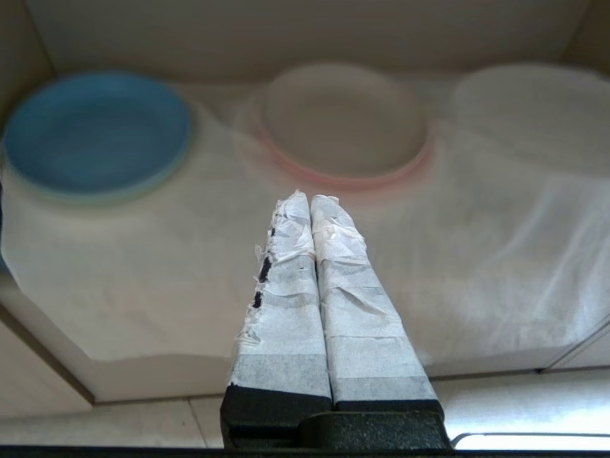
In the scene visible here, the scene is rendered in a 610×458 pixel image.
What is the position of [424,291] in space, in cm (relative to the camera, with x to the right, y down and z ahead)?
(12.8, 6.7, 45.7)

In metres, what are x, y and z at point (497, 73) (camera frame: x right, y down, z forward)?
(0.264, -0.214, 0.590)

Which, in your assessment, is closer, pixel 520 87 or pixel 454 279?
pixel 454 279

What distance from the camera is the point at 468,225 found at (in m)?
0.448

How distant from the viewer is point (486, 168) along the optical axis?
18.64 inches

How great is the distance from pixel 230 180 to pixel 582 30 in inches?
22.74

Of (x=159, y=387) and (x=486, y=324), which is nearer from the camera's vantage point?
(x=486, y=324)

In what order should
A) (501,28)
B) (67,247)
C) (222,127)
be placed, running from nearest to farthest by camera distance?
(67,247) < (222,127) < (501,28)

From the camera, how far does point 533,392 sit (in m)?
0.768

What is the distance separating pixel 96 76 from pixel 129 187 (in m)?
0.185

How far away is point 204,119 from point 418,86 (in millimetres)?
286

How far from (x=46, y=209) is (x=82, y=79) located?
0.182 m

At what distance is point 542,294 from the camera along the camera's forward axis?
48.5 cm

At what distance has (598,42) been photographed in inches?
24.12

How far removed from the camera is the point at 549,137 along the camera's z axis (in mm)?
504

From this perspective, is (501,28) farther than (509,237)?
Yes

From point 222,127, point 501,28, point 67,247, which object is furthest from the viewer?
point 501,28

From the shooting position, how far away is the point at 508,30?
0.628 metres

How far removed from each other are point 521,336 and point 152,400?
582mm

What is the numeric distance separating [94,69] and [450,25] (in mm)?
514

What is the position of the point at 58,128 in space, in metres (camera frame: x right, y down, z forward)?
(-0.279, -0.114, 0.448)

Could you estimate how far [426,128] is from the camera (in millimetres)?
484

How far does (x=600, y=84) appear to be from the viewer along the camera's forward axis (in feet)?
1.880
